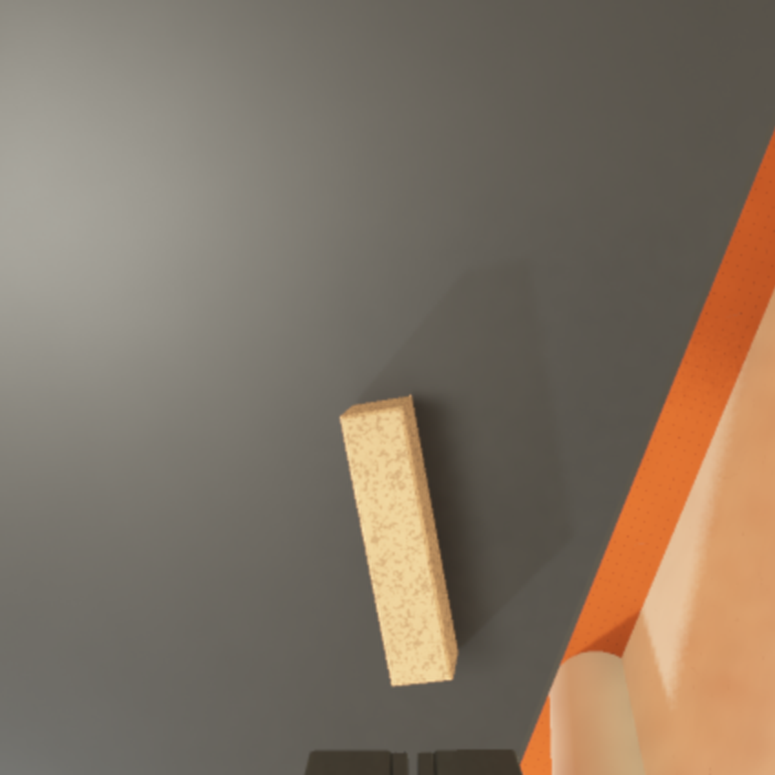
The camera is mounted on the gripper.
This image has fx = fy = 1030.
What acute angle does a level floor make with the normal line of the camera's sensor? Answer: 79 degrees.
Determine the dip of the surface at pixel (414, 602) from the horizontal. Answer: 0 degrees.
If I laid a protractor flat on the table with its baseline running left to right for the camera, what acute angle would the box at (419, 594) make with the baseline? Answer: 79 degrees.
